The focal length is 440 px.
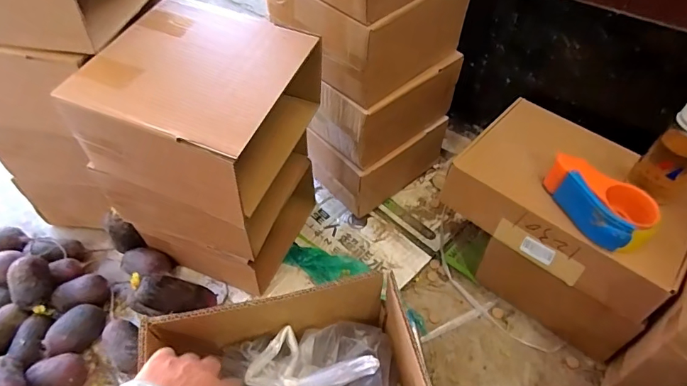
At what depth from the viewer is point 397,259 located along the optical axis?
0.873 m

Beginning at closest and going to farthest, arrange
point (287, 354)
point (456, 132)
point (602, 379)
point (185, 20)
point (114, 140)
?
point (287, 354), point (114, 140), point (185, 20), point (602, 379), point (456, 132)

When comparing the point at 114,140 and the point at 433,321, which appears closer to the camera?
the point at 114,140

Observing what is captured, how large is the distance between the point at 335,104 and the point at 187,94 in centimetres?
28.6

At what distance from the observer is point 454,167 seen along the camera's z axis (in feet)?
2.408

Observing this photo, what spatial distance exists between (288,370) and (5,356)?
53.8 cm

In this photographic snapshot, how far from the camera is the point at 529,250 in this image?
27.39 inches

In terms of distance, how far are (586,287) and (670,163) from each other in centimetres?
21.9

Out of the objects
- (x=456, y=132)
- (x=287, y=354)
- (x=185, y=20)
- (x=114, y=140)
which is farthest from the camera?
(x=456, y=132)

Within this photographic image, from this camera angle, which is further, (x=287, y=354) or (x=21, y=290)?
(x=21, y=290)

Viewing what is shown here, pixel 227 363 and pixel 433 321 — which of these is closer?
pixel 227 363

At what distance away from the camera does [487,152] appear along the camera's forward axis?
742 millimetres

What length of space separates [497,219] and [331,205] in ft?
1.231

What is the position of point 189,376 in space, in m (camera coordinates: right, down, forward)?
(-0.138, 0.164, 0.394)

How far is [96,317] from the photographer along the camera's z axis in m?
0.768

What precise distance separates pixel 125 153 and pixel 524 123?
0.652 metres

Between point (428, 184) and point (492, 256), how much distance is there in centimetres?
24.3

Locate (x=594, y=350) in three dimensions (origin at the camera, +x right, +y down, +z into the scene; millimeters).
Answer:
(430, 269, 746)

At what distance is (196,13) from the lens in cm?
64.1

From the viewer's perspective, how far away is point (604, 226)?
1.982 feet

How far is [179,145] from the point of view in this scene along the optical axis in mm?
503

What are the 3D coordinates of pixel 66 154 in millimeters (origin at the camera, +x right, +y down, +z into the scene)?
(-548, -77, 867)

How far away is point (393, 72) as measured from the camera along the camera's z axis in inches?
27.57
